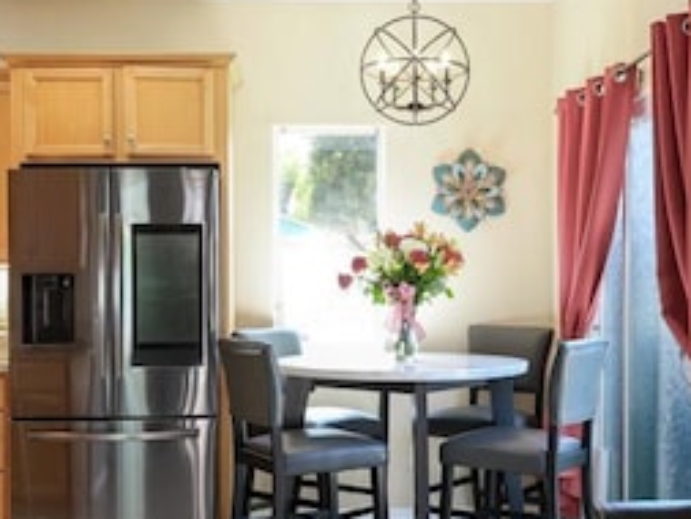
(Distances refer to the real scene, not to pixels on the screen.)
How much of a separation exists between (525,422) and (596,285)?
773 millimetres

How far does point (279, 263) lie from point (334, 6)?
56.9 inches

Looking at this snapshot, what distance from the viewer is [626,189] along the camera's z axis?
15.0 feet

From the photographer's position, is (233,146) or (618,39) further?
(233,146)

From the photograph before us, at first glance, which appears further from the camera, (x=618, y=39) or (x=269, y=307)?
(x=269, y=307)

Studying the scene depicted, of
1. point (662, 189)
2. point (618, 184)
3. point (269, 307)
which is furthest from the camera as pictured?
point (269, 307)

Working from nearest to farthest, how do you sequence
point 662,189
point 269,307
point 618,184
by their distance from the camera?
point 662,189 < point 618,184 < point 269,307

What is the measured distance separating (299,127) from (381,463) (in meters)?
2.15

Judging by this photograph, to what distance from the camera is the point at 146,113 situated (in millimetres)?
5023

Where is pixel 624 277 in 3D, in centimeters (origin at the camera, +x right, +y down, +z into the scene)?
(128, 8, 474)

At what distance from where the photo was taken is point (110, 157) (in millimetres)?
5011

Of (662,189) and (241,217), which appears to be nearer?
(662,189)

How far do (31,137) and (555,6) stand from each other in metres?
2.87

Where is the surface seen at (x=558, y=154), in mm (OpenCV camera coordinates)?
(1118, -549, 5422)

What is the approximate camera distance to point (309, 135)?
5.79m

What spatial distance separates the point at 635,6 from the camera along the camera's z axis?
171 inches

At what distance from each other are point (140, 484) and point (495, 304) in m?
2.18

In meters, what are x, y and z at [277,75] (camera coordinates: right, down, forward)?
(-0.37, -1.01, 5.73)

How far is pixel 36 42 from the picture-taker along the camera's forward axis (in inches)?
224

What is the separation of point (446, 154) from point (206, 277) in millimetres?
1674

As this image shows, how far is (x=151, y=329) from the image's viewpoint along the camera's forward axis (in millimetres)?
4791

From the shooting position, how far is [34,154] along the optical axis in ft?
16.5

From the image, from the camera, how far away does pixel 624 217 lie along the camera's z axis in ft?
15.3
